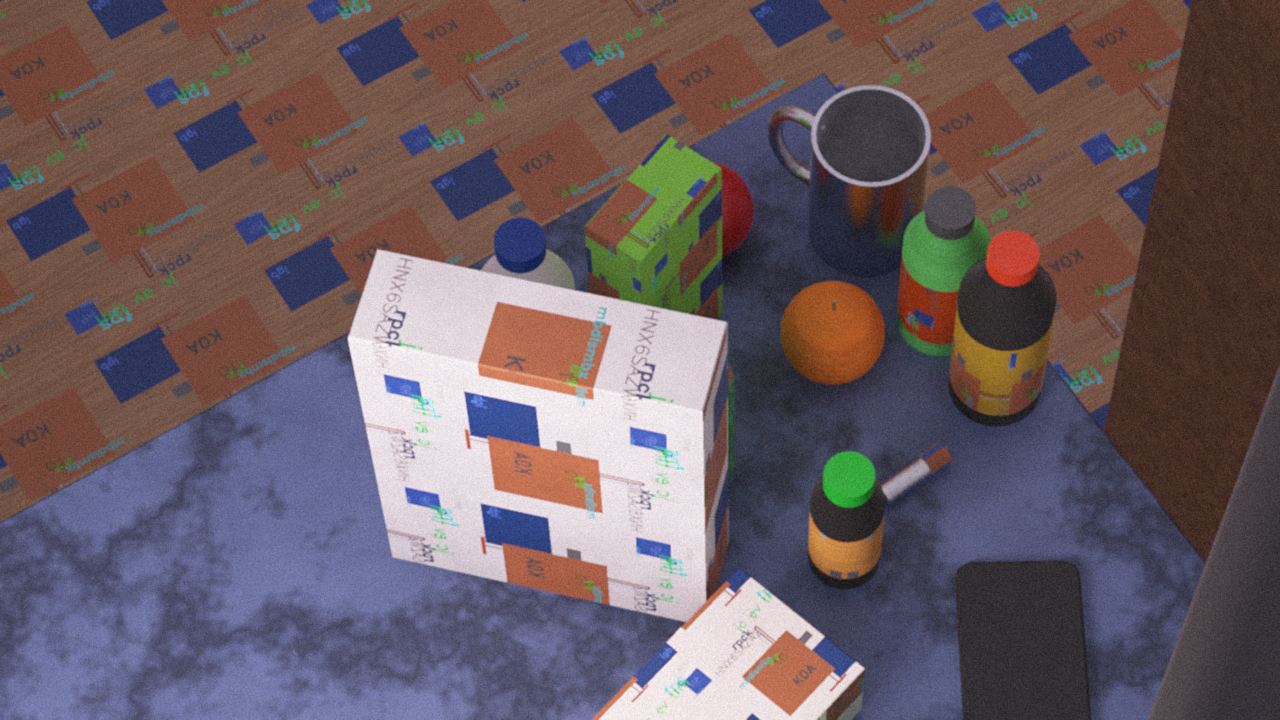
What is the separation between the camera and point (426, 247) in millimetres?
3300

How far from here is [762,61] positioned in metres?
3.392

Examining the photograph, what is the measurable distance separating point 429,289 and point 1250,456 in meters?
0.651

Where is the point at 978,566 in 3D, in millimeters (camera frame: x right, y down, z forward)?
(205, 125, 2100)

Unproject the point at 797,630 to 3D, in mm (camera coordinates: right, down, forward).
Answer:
(92, 158, 2024)

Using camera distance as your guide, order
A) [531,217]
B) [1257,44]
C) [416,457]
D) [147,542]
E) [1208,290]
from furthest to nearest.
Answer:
[531,217] → [1208,290] → [1257,44] → [147,542] → [416,457]

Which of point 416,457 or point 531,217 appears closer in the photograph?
point 416,457

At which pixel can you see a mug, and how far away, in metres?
(863, 152), 2.207 metres

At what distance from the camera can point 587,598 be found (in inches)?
82.74

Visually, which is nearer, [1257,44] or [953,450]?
[953,450]

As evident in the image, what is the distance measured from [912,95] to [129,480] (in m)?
1.389

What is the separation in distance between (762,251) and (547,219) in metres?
1.109

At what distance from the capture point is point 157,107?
133.19 inches

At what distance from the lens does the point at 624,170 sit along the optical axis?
10.945 feet

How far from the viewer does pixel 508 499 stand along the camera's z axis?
200.6 centimetres

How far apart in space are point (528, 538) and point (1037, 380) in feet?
1.087

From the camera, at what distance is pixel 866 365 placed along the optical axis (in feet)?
7.019

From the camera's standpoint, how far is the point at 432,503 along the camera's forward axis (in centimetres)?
203.7
